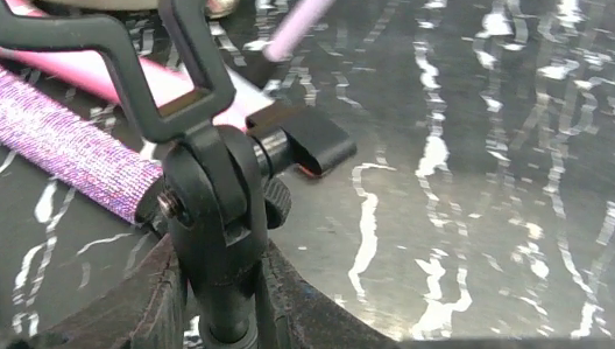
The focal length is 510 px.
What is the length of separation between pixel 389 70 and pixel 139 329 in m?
0.293

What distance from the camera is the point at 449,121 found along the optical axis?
32.9 cm

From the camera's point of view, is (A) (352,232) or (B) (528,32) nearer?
(A) (352,232)

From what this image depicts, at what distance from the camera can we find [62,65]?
1.009 feet

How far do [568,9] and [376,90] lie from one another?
0.471ft

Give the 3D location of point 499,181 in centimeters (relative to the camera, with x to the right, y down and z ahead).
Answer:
(11.0, 0.4, 31.4)

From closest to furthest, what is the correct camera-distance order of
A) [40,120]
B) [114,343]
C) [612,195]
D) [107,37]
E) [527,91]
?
[114,343] → [107,37] → [40,120] → [612,195] → [527,91]

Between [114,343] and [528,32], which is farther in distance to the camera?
[528,32]

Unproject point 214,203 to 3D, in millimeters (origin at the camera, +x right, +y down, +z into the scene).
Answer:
(-21, 6, 110)

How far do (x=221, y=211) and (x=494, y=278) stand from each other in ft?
0.724

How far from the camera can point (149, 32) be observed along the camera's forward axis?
351 mm

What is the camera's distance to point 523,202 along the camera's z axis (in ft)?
1.014

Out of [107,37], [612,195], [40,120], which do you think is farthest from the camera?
[612,195]

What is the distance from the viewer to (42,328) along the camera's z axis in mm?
266

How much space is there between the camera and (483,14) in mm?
365

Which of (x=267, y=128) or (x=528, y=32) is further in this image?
(x=528, y=32)

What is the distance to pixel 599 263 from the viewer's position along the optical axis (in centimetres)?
29.6

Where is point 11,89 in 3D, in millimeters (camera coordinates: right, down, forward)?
(-182, -53, 288)

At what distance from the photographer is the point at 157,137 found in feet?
0.343

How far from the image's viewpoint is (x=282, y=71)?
0.341 metres

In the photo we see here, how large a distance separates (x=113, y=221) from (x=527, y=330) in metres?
0.237

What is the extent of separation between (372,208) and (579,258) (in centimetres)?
11.3

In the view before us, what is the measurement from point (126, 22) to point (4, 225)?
16.7cm
